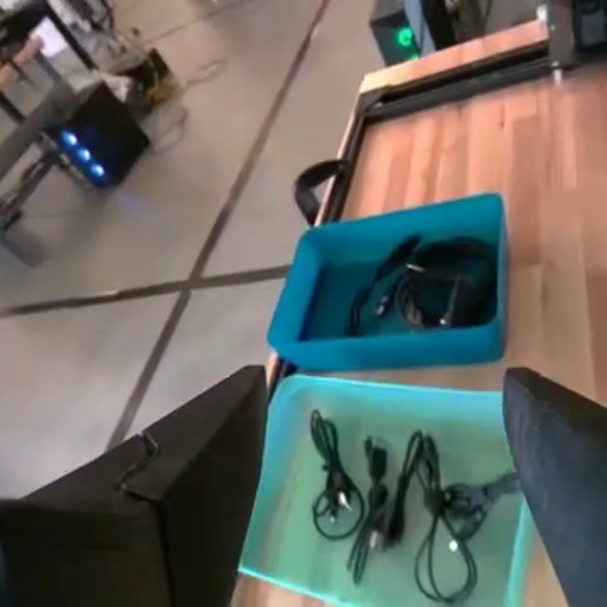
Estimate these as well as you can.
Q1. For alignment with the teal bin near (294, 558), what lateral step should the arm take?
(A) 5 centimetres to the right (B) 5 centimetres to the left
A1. (B) 5 centimetres to the left

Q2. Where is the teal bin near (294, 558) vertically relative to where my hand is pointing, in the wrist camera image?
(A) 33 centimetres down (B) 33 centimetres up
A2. (A) 33 centimetres down

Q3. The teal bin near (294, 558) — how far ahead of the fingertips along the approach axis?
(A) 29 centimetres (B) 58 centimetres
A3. (A) 29 centimetres

